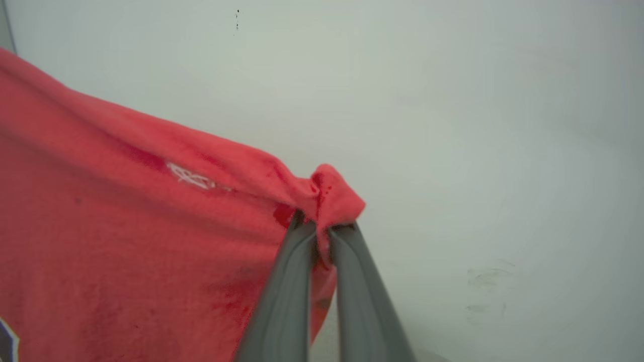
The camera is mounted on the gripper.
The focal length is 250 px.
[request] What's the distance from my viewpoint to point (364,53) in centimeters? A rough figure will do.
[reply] 43 cm
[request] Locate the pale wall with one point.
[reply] (453,125)
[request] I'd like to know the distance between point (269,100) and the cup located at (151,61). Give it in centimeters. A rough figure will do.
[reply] The camera can't see the cup from here.
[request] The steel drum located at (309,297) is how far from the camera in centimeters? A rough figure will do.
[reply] I don't see any steel drum in this image.
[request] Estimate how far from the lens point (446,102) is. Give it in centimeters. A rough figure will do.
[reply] 43 cm
